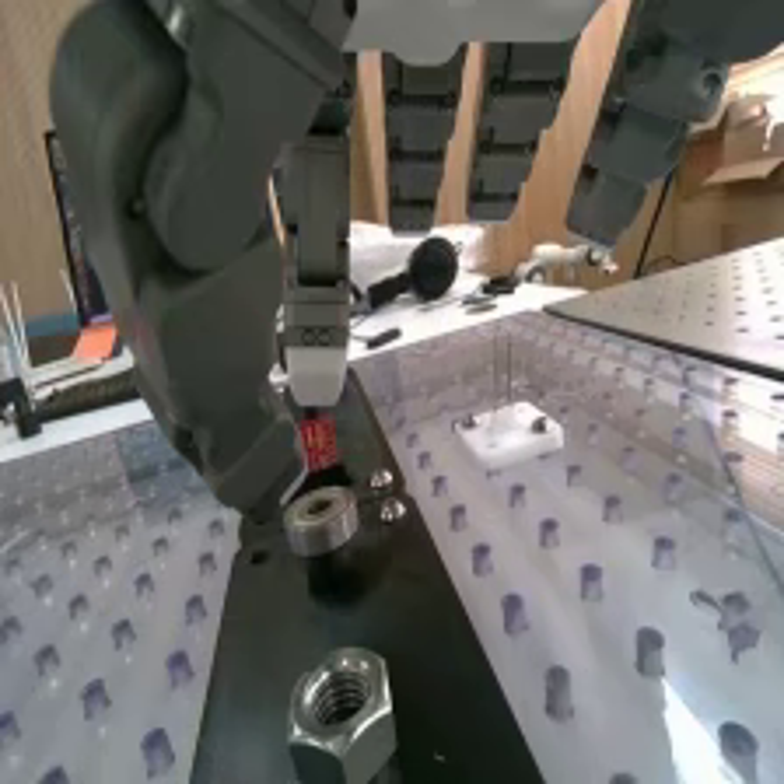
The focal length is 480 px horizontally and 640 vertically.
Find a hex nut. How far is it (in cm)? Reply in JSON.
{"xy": [358, 757], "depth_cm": 8.1}
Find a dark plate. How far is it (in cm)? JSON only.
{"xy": [449, 708], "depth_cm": 10.3}
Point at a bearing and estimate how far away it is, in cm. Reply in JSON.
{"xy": [323, 519], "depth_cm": 14.7}
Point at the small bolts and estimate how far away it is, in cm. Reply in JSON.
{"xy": [393, 509], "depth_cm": 17.7}
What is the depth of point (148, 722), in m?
0.13
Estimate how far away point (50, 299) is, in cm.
239.4
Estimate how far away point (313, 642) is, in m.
0.13
